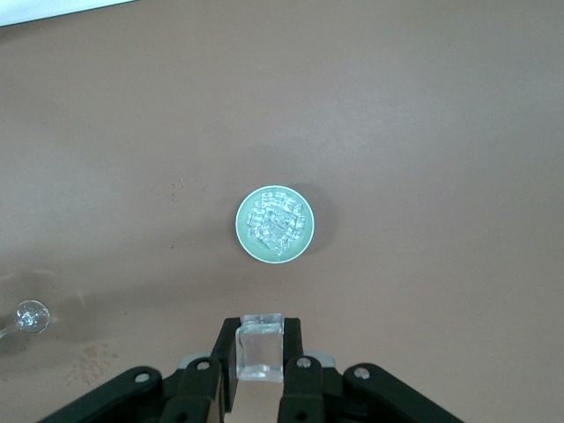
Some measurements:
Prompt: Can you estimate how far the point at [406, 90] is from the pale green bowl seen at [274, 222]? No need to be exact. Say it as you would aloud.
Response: thirty-three centimetres

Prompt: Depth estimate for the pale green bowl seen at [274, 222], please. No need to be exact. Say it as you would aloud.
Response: sixty-one centimetres

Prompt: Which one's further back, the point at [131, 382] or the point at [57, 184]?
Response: the point at [57, 184]

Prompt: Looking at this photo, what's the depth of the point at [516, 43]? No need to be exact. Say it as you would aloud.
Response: fifty-eight centimetres

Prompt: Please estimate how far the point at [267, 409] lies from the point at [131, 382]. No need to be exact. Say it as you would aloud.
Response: sixty-seven centimetres

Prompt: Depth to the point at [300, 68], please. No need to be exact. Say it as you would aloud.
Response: sixty centimetres

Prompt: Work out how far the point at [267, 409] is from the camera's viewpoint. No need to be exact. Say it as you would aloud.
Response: sixty-eight centimetres

